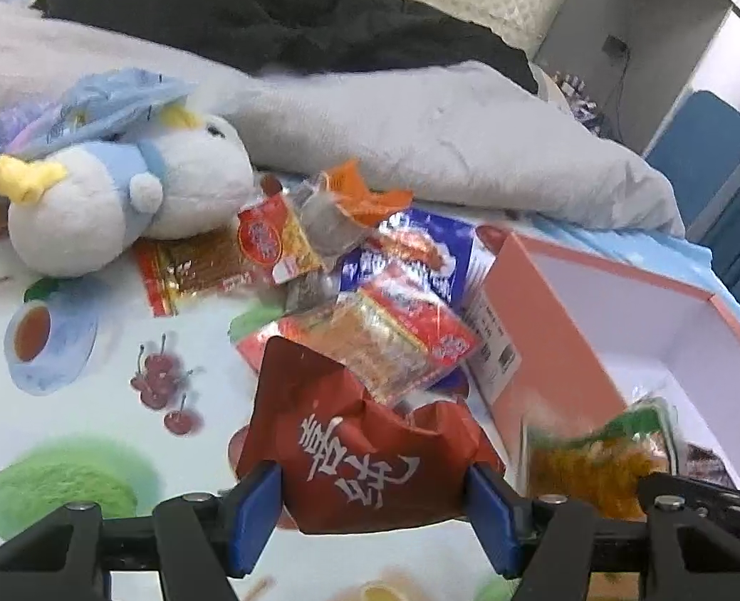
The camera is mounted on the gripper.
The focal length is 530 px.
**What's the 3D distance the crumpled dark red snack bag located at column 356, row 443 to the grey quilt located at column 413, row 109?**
65.2 centimetres.

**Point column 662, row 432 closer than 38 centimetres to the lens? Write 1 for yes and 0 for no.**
1

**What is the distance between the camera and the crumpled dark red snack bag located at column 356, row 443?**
13.4 centimetres.

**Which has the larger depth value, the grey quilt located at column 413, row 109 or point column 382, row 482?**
The grey quilt located at column 413, row 109.

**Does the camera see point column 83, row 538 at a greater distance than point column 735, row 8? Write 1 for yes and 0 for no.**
0

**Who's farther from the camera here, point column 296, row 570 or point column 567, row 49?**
Point column 567, row 49.

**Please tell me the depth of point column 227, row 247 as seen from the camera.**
43.5 centimetres.

